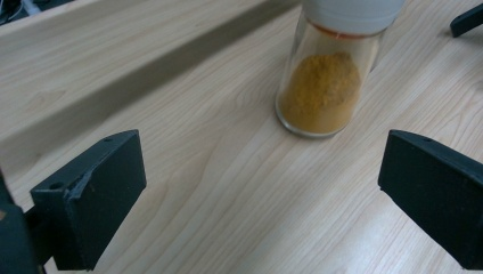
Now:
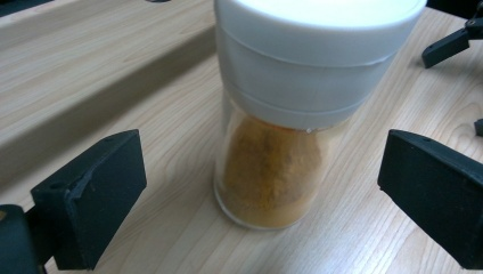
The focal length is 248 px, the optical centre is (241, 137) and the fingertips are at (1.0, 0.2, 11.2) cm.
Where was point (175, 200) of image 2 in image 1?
[245, 118]
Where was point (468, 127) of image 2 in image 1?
out of view
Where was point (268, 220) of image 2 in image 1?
[317, 125]
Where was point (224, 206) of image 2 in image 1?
[284, 118]
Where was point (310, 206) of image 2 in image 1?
[351, 118]
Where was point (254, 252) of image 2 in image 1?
[304, 153]
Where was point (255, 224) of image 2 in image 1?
[307, 130]
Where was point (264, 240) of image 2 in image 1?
[312, 145]
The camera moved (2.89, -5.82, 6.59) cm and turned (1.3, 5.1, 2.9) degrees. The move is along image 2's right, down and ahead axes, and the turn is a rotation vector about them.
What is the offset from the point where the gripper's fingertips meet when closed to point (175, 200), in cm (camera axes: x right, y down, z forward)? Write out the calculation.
Same point in image 1: (245, 118)
Lens distortion: small
Without the rotation = (245, 118) rotated by (-1.3, -5.1, -2.9) degrees = (222, 124)
Shift in y = 124 - 200 = -76 px
Pixels from centre = 124 - 137 = -13 px
Depth = (focal length × move down - pixels from centre × move ahead) / shift = (248 × (-5.82) - (-13) × 6.59) / (-76) = (-1443.36 - (-85.67)) / (-76) = -1357.69 / (-76) = 17.9 cm
Right of the camera = (x - centre x) × depth / focal length = (175 - 241) × 17.9 / 248 = -4.8 cm
Down from the camera = (y - centre y) × depth / focal length = (200 - 137) × 17.9 / 248 = 4.5 cm
Offset = (right, down, depth) - fingertips = (-4.8, 4.5, 17.9) - (1.0, 0.2, 11.2) = (-5.8, 4.3, 6.7) cm
Is that point where the fingertips would close? no
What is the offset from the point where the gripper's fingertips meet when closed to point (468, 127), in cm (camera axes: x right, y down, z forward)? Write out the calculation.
Same point in image 1: out of view, so can't triangulate
Depth by eye ≈ 23.8 cm
Right of the camera ≈ 22.0 cm
Down from the camera ≈ -1.0 cm
Offset = (right, down, depth) - fingertips = (22.0, -1.0, 23.8) - (1.0, 0.2, 11.2) = (21.0, -1.2, 12.6) cm
Is that point where the fingertips would close? no
